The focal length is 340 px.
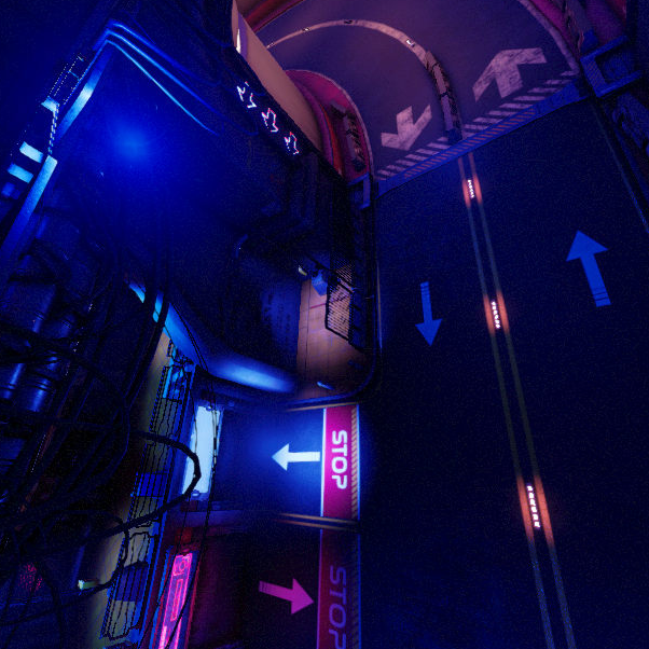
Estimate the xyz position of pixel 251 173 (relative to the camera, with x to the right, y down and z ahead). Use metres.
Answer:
(-2.91, -6.03, 13.61)

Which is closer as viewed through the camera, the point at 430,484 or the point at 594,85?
the point at 430,484

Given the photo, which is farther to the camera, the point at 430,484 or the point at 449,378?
the point at 449,378

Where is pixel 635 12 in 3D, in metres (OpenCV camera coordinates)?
(10.99, -11.05, 12.22)

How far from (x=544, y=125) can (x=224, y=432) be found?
63.5ft

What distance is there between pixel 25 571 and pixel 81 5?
64.9 ft

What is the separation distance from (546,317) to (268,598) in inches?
604

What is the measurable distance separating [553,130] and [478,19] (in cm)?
1025

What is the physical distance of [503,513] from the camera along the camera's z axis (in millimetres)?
10629

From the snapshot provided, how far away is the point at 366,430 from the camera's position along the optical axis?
47.1ft

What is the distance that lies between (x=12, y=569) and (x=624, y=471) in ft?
45.1

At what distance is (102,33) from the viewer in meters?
4.82

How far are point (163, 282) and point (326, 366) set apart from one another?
8.03 meters

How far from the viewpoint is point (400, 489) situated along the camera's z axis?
12697 mm

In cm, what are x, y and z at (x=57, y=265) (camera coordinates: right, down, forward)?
(-519, -114, 661)

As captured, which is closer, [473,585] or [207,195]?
[473,585]

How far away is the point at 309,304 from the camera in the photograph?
1874cm

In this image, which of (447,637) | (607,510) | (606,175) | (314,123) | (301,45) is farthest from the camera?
(301,45)

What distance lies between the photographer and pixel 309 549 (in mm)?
14011

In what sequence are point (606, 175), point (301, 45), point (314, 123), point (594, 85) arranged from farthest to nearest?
point (301, 45)
point (314, 123)
point (594, 85)
point (606, 175)

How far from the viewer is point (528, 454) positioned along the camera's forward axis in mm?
10766

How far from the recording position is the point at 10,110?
992cm

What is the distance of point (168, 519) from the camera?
12571 millimetres
